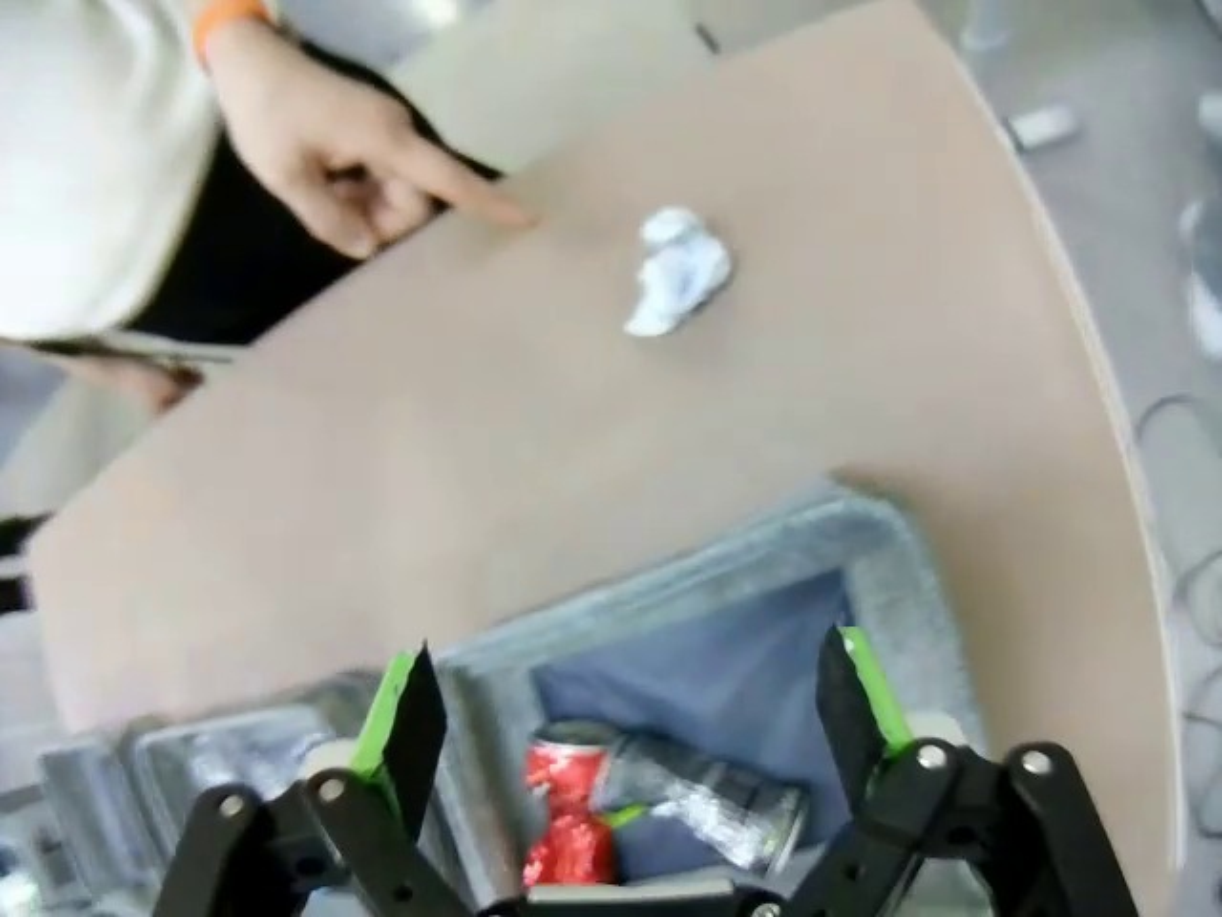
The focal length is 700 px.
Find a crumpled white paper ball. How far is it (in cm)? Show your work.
Location: (678, 268)
Endpoints: (673, 328), (692, 211)
Apparent size = sqrt((692 - 673)^2 + (328 - 211)^2) = 119 px
Real size: about 6.7 cm
Distance = focal length * real size / apparent size = 700 * 6.7 / 119 = 39.4 cm
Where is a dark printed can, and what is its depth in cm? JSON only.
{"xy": [711, 795], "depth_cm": 34.2}
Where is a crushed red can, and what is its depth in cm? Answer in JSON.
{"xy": [569, 791], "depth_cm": 36.5}
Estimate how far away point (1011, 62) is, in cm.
97.7
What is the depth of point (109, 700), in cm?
67.0
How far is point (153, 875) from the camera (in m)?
0.653
